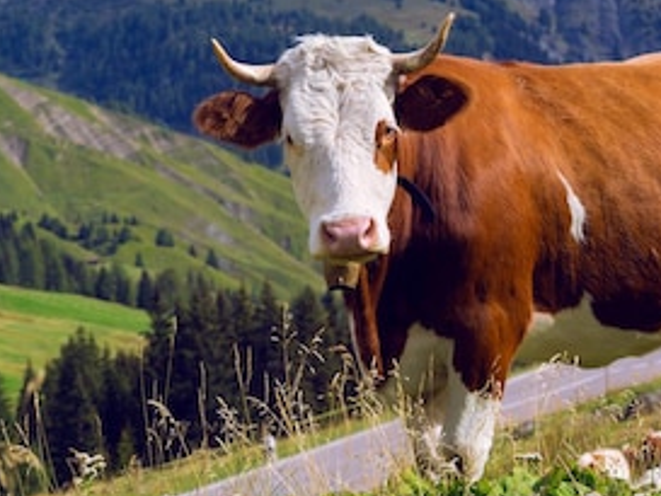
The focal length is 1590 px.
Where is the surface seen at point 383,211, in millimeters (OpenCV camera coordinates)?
(324, -224, 9819)

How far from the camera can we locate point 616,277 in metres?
11.5

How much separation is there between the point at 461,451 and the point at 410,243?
140 centimetres

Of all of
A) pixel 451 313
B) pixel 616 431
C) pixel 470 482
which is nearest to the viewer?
pixel 470 482

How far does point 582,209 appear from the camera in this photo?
11359 millimetres

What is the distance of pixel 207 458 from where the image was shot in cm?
824

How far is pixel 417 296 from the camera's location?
1054cm

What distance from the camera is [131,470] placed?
1087 centimetres

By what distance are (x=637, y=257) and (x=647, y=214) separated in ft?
1.11

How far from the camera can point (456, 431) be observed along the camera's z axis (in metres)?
10.6

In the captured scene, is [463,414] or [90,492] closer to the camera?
[90,492]

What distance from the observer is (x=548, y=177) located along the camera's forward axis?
11.2 metres

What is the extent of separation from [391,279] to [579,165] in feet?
5.98

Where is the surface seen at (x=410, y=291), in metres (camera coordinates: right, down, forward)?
(0.52, 0.28, 10.55)

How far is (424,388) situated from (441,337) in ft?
1.18

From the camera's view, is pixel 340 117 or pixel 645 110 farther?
pixel 645 110

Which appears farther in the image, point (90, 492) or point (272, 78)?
point (272, 78)

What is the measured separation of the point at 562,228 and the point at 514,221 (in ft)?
1.88

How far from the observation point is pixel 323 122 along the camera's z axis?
10.1 m

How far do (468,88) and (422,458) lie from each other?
248 centimetres

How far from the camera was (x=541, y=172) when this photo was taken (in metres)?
11.2

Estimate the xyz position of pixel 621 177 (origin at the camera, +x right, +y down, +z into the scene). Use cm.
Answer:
(209, -51, 1168)

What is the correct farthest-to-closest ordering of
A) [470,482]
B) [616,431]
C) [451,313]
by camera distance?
[616,431] → [451,313] → [470,482]
